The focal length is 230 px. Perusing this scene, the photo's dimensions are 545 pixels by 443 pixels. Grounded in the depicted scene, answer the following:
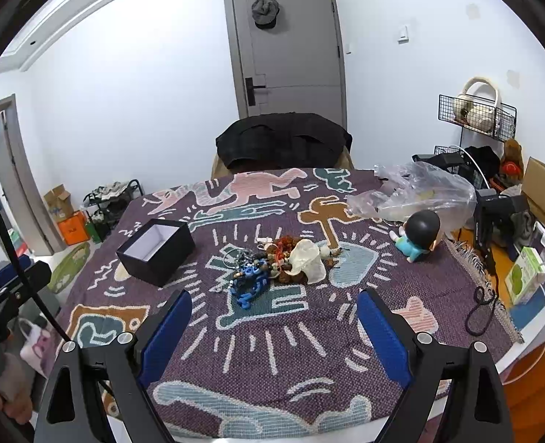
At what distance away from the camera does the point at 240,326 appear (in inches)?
10.40

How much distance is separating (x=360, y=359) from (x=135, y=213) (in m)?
0.65

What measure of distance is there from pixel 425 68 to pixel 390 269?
0.96 metres

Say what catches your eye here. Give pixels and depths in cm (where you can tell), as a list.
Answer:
- jewelry (270, 267): 32.2 cm
- crumpled clear plastic bag (416, 194)
- small doll (418, 239): 28.9 cm
- bench (398, 282): 28.7 cm
- pale translucent pouch (308, 262): 30.1 cm

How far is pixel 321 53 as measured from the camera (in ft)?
4.54

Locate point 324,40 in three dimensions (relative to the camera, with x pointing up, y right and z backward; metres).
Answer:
(1.441, 0.408, -1.317)

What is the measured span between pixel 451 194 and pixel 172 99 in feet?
6.10

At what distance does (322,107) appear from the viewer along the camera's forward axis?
64.65 inches

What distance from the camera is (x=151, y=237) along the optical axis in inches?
16.66

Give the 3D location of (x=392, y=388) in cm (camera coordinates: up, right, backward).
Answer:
(-17.9, 13.0, -16.6)

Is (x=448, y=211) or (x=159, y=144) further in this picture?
(x=159, y=144)

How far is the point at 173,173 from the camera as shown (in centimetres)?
180.6

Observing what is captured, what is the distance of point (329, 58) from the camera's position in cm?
140.7

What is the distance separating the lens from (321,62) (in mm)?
1430

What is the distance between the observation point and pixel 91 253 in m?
1.68

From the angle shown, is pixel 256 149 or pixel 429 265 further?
pixel 256 149

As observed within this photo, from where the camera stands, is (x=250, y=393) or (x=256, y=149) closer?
(x=250, y=393)

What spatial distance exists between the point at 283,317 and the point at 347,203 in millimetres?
277
